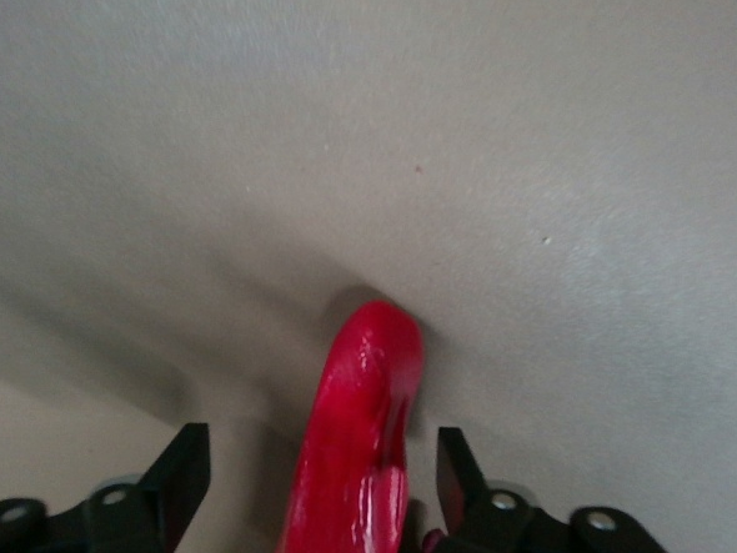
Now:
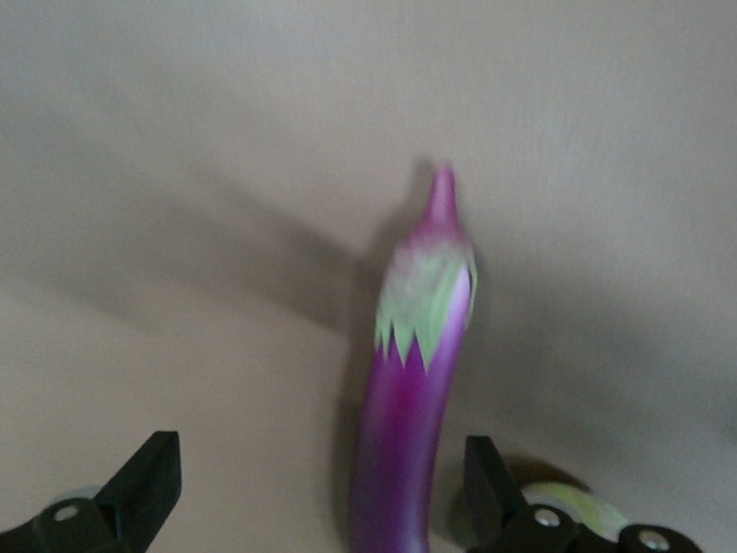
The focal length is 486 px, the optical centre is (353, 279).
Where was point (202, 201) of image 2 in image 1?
hidden
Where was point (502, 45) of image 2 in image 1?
[510, 404]
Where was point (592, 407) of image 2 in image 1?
out of view
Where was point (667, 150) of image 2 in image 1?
[692, 515]
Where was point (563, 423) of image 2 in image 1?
out of view
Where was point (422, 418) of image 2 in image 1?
out of view
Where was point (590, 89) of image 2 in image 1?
[606, 451]
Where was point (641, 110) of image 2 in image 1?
[663, 475]
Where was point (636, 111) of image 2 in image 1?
[657, 476]
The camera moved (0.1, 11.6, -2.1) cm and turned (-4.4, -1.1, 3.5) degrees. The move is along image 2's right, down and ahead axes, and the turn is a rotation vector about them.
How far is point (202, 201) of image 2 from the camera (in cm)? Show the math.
Same point in image 1: hidden, so can't triangulate
Estimated depth ≈ 21.0 cm
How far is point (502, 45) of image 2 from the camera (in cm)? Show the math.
Same point in image 1: (510, 404)
Lens distortion: small
Without the rotation = (510, 404) rotated by (4.4, 1.1, -3.5) degrees = (524, 356)
Disparity in y = 356 - 45 = 311 px
Pixels from centre = 356 - 279 = 77 px
Depth = (focal length · move down - pixels from centre · move ahead) / disparity = (486 · 11.6 - 77 · (-2.1)) / 311 = (5637.6 - (-161.7)) / 311 = 5799.3 / 311 = 18.6 cm
